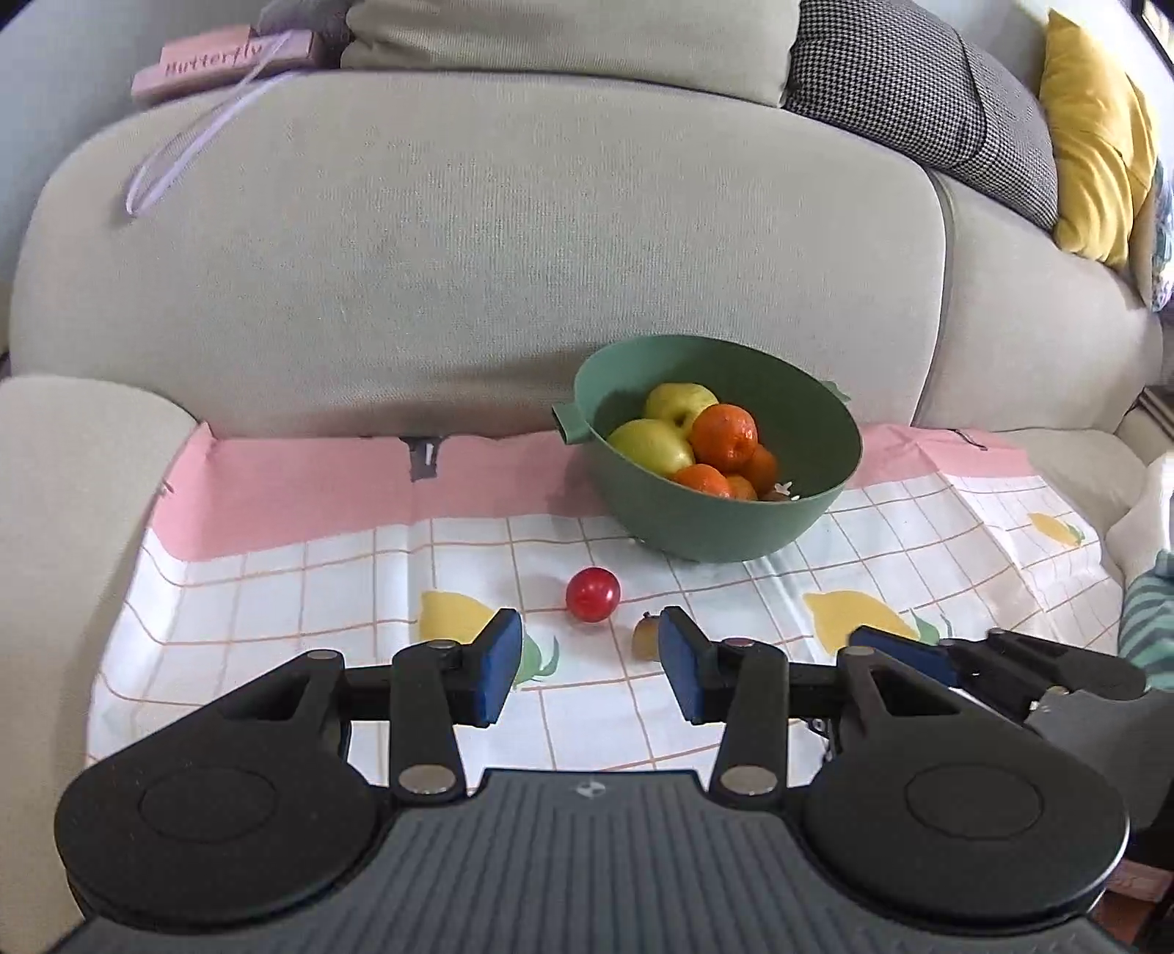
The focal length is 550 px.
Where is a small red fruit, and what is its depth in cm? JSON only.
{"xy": [593, 595], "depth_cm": 29.8}
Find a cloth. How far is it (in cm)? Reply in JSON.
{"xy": [352, 557], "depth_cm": 31.5}
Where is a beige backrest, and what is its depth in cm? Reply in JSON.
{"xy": [478, 257], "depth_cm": 37.8}
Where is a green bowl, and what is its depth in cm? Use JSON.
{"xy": [742, 525], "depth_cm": 29.2}
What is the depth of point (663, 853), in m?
0.049
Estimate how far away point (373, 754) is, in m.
0.230
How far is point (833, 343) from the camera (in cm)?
48.5
